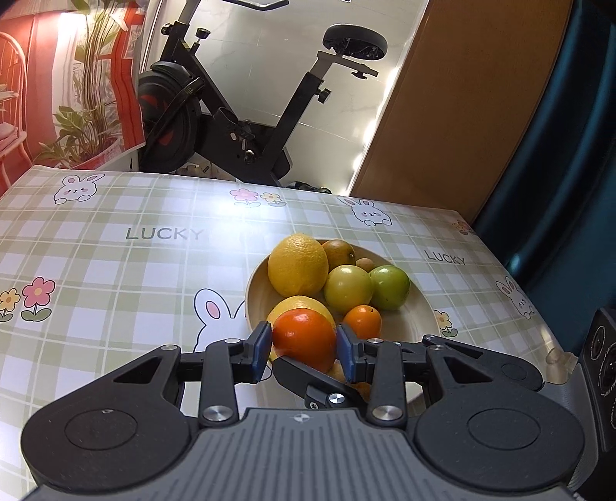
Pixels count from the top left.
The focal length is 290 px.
- How far is the surface at x=348, y=305 away from the surface at x=158, y=344 (m)? Leave out the unit.
= 0.164
- Give the depth of the surface at x=158, y=344 relative to the camera. Give it in m. Leave out the unit.
= 0.203
- Tell me the distance from the viewpoint to the surface at x=200, y=143. Give it in m. Leave out the unit.
= 1.047
